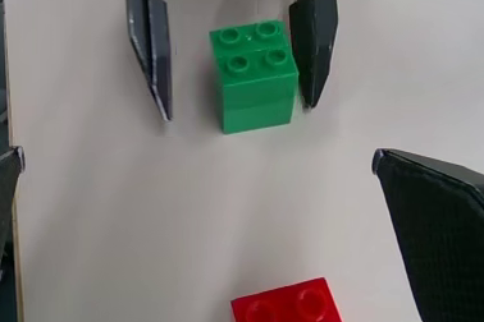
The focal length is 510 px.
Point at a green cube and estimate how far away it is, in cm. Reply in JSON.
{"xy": [256, 68], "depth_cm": 19.9}
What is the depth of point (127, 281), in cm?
19.4
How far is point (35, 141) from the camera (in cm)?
23.7
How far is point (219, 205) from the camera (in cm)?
20.7
